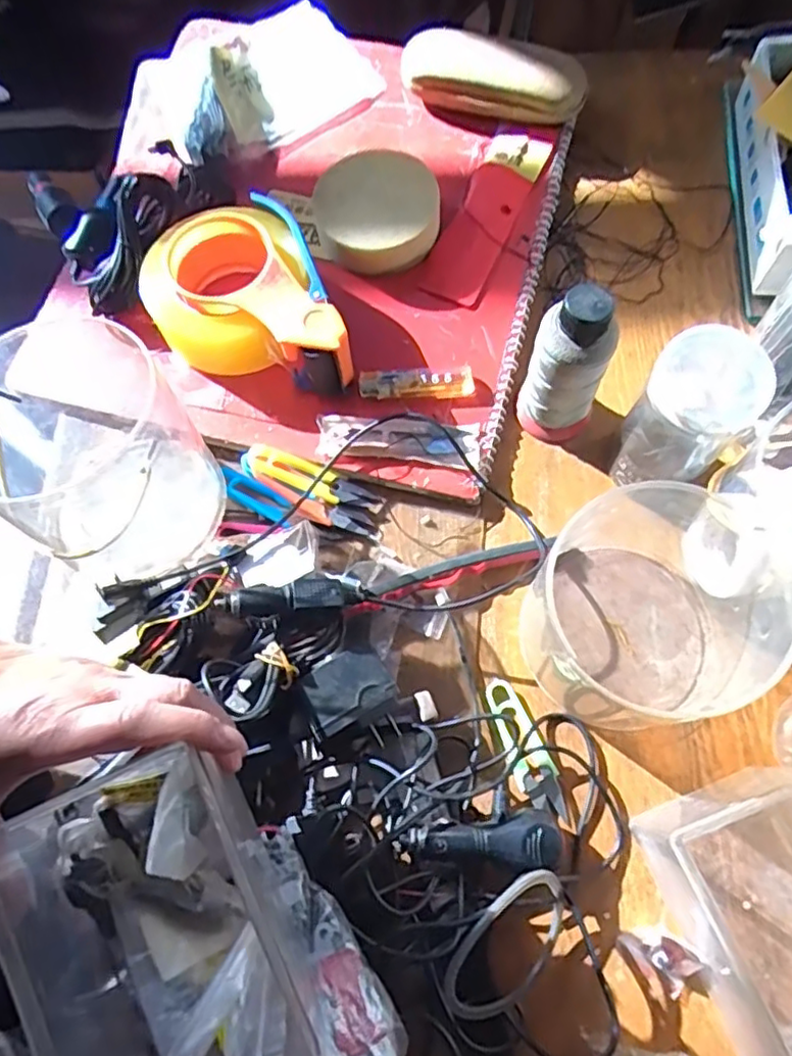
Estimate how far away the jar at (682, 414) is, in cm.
43.0
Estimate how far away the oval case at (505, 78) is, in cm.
55.8
